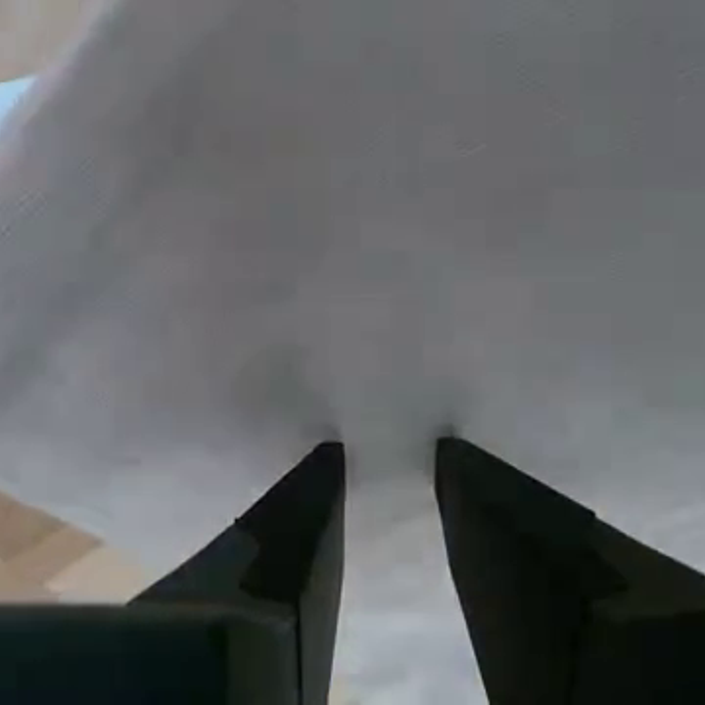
Question: In this picture, how far from the camera is the cloth seen at (535, 224)? Reply in plain English.
Answer: Depth: 9.1 centimetres.

Question: Looking at the wrist camera feed, what's the up/down separation between the cloth seen at (535, 224) and the gripper's pointing line? Reply in plain English.
Answer: 4.2 centimetres up in the wrist view.

Question: So is the cloth seen at (535, 224) left of the fingers, or right of them? Reply in plain English.
Answer: Right, that's it.

